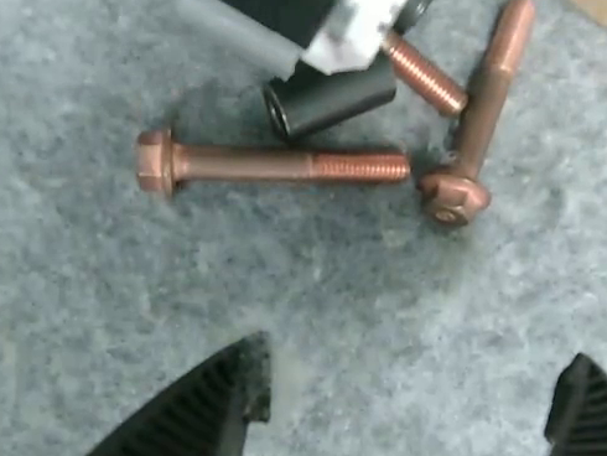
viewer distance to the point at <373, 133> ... 17 centimetres.
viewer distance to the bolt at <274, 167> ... 15 centimetres.
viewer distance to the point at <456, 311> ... 16 centimetres.
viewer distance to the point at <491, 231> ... 16 centimetres.
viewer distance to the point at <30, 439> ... 14 centimetres.
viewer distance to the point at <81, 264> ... 15 centimetres.
